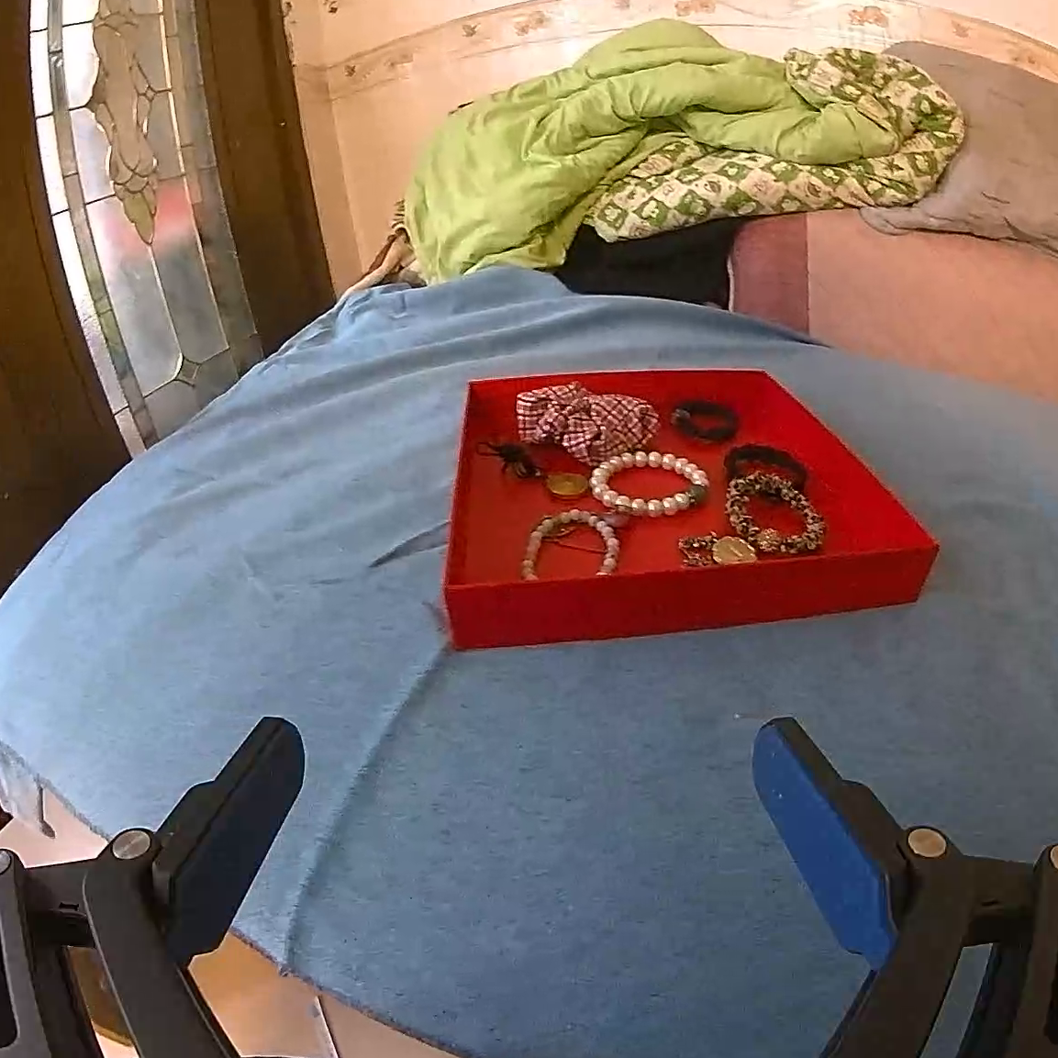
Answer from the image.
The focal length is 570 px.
Q1. Relative position in the image: is the blue cloth near x=531, y=858 right or left of the red tray near x=878, y=556?
A1. left

Q2. Compared with the blue cloth near x=531, y=858, is the red-checked scrunchie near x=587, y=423 closer to the camera or farther from it?
A2. farther

Q3. To end up at the red-checked scrunchie, should the red tray near x=878, y=556 be nudged left or right?
A3. left

Q4. Moving the red tray near x=878, y=556 so it sits at the red-checked scrunchie: farther from the camera, or closer to the camera?
A4. farther

Q5. On screen, must the red tray near x=878, y=556 move down or up to reach the blue cloth near x=531, y=858?
A5. down

